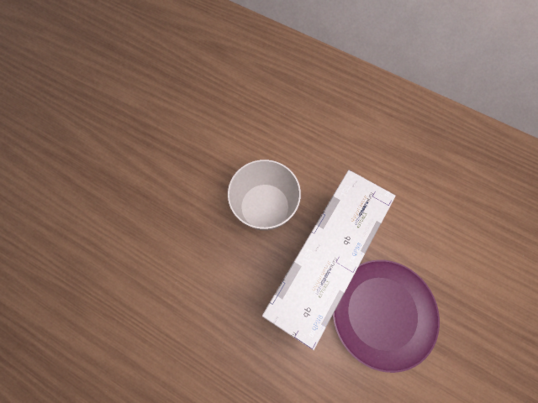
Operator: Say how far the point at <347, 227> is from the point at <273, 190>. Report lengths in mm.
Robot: 151
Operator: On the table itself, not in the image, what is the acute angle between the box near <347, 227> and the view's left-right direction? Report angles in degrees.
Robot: 58
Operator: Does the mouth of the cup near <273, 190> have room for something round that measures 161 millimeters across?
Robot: nope
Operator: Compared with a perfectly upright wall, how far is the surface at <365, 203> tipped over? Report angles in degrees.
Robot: 90
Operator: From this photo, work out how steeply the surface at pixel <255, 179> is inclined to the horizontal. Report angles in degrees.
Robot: 78
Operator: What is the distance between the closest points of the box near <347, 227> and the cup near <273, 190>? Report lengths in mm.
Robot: 30
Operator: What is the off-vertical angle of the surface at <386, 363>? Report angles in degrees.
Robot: 63
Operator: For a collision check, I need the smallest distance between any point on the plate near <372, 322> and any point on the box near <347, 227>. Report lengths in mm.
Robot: 5
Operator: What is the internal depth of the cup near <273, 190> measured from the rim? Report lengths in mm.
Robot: 61
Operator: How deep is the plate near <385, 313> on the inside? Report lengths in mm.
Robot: 11
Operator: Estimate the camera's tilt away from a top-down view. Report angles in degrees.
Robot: 17
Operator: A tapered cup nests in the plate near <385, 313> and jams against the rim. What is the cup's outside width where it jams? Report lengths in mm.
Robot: 135
